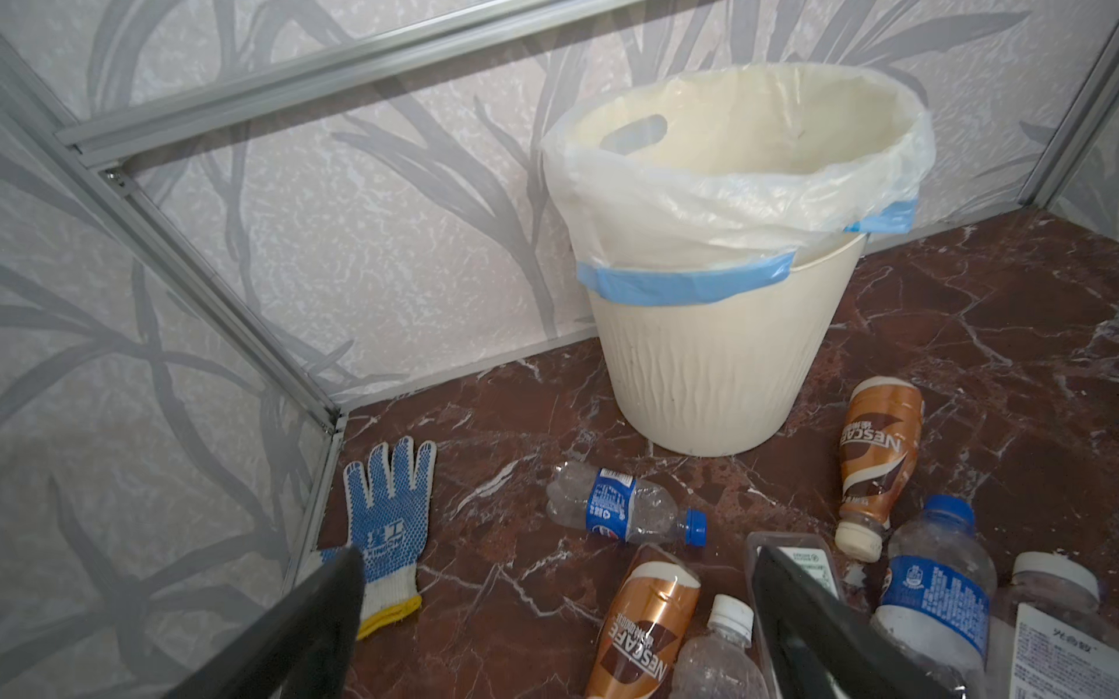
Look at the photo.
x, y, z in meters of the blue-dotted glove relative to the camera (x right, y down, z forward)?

(-0.213, 0.173, 0.490)

